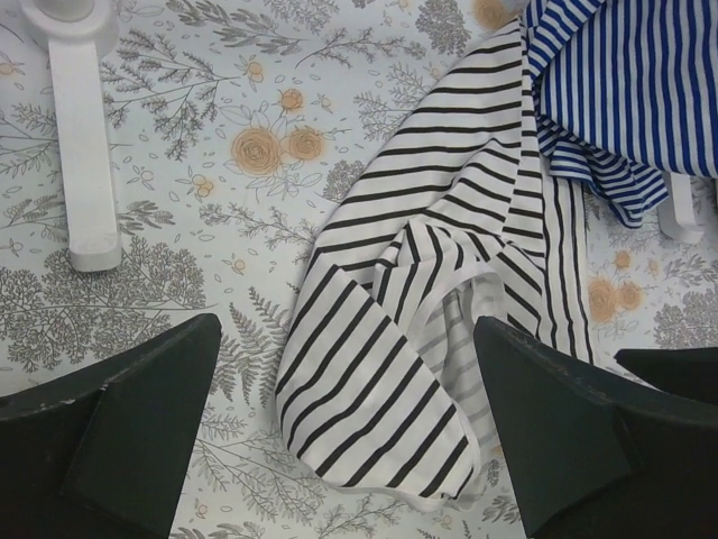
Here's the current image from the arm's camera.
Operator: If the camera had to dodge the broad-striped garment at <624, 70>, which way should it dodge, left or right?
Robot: Left
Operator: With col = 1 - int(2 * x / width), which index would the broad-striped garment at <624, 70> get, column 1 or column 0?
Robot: Column 0
